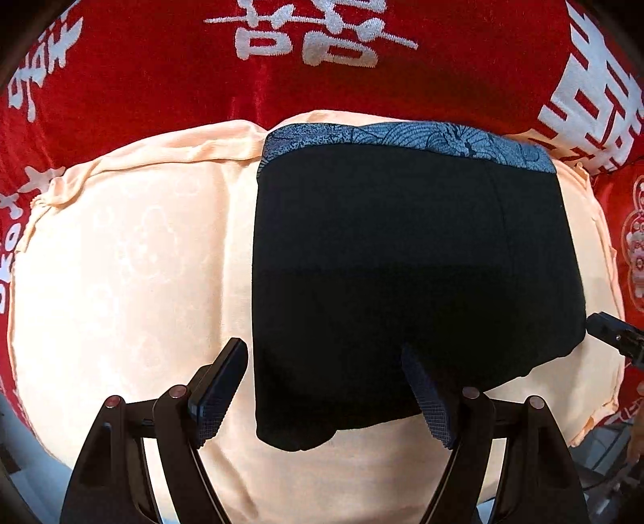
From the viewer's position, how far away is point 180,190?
0.216 metres

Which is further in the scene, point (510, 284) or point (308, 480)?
point (308, 480)

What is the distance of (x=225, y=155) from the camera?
0.743 ft

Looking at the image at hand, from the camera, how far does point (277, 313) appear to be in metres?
0.128

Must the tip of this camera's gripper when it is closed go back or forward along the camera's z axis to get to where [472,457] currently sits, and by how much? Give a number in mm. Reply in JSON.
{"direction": "back", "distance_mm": 90}

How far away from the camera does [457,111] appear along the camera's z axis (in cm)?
20.6

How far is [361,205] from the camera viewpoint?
0.138 meters

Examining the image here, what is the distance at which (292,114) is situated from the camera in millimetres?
220

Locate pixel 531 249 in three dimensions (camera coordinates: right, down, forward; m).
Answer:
(0.154, -0.018, 0.135)

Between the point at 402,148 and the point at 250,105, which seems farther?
the point at 250,105

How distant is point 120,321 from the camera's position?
181mm

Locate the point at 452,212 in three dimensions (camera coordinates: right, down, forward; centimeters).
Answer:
(8.1, -3.8, 13.7)

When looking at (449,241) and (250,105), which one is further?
(250,105)

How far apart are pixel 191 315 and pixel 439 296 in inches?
7.83

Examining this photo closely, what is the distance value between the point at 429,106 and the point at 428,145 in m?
0.116

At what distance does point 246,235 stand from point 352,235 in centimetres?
12.5

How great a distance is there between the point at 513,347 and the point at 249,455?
0.749ft

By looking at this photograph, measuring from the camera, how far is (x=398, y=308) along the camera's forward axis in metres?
0.125

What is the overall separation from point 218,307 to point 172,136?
0.199 meters

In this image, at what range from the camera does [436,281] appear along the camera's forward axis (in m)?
0.129

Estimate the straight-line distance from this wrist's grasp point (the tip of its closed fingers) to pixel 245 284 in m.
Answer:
0.111

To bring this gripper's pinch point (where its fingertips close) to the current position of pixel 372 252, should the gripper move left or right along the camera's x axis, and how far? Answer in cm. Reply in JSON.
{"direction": "right", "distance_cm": 2.7}

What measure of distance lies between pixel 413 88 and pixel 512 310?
22.0cm

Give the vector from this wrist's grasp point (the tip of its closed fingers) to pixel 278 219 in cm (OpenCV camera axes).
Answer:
(-2.6, -6.6, 1.1)

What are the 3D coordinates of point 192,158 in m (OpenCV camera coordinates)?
(-0.142, -0.126, 0.222)
